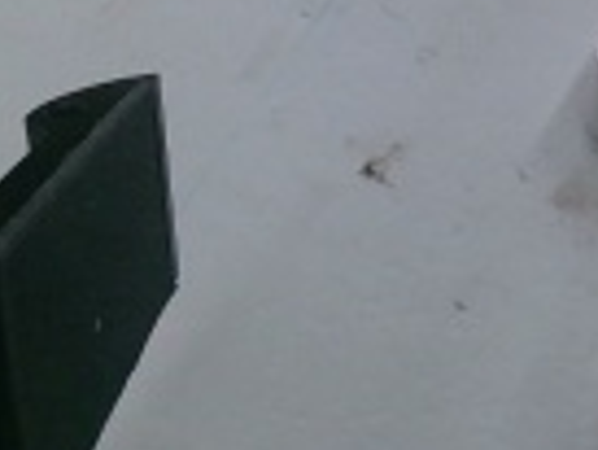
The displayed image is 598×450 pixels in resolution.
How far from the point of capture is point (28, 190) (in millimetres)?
83

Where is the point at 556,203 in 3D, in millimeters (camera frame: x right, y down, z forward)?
(64, -5, 231)

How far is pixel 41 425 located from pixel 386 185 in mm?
168

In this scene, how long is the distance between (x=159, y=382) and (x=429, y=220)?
0.243 ft

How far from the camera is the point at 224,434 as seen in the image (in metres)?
0.220

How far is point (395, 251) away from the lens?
23.4cm

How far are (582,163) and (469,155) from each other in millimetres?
29

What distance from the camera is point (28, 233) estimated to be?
7.9 centimetres

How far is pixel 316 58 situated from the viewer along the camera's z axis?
0.267 metres

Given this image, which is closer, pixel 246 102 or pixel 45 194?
pixel 45 194

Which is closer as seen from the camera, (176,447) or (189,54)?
(176,447)

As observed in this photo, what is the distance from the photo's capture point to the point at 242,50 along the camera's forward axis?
10.74 inches

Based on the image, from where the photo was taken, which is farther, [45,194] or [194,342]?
[194,342]

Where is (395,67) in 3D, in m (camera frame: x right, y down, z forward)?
(0.027, -0.044, 0.260)

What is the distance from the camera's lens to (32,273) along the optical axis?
0.080 metres

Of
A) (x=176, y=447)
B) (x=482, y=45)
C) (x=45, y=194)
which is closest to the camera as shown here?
(x=45, y=194)

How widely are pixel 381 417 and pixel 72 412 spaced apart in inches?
5.31

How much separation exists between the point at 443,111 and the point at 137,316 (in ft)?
0.534

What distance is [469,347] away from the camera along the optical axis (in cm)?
21.8

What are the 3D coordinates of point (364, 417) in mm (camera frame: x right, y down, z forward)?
(15, 42, 216)

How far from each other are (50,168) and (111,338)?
19mm

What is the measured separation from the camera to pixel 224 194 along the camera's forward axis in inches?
9.87

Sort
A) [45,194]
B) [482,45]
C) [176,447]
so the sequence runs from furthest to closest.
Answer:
1. [482,45]
2. [176,447]
3. [45,194]
